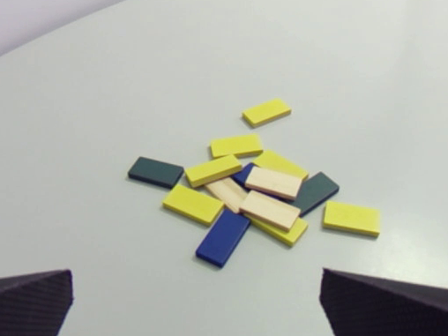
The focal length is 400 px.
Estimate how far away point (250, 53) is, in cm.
45.3
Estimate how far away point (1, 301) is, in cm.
7.3
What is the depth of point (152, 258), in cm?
27.3
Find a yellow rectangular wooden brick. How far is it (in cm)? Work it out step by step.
Location: (220, 167)
Edges: (187, 179), (239, 162)
Apparent span = √((239 − 187)² + (179 − 162)²) = 55 px
Real span ≈ 4.3 cm
Distance = focal length × real span / apparent span = 400 × 4.3 / 55 = 31.3 cm
